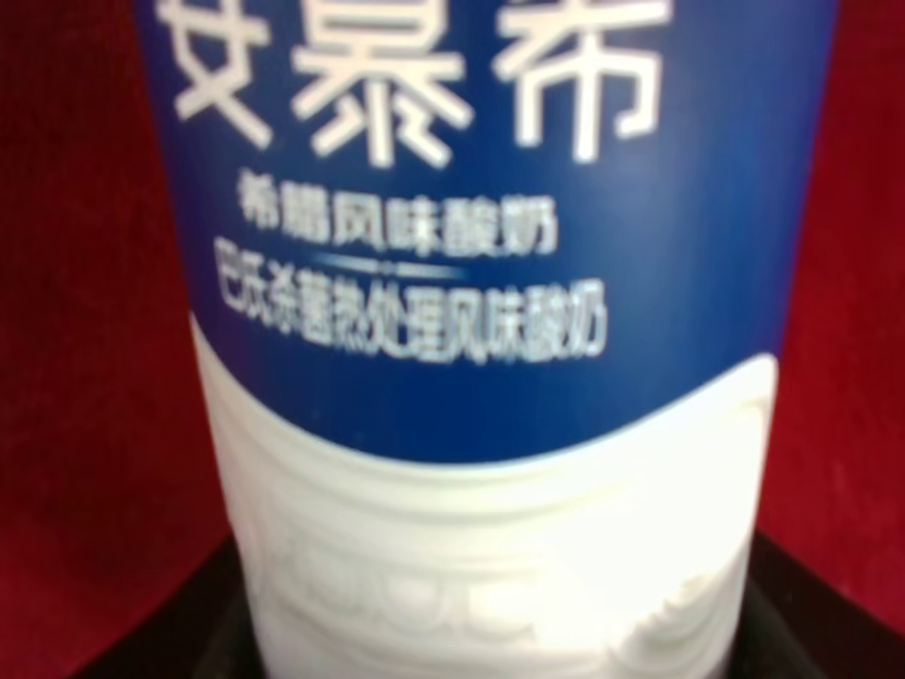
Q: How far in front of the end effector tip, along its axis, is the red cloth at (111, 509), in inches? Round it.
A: around 2 inches
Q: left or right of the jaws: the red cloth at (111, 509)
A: left
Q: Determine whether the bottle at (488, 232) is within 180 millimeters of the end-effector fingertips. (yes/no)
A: yes
